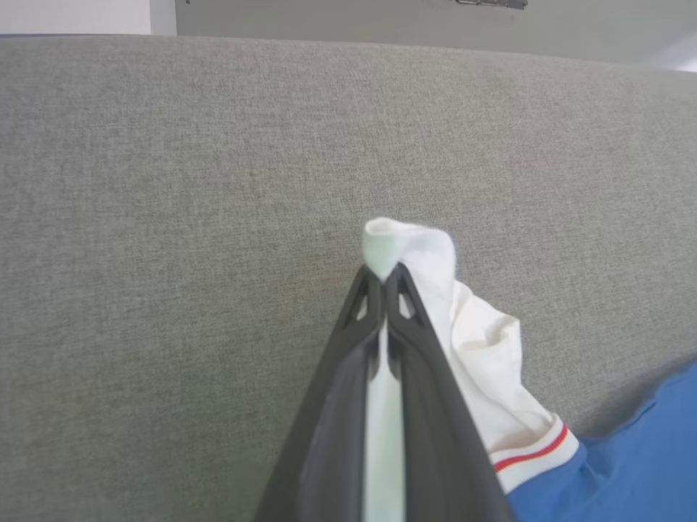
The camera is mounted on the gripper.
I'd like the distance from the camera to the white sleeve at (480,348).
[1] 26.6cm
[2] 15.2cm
2

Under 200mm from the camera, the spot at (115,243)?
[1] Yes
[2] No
1

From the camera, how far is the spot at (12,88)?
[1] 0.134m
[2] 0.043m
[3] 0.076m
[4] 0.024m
1

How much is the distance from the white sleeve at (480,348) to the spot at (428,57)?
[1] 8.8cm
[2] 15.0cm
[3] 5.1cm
2

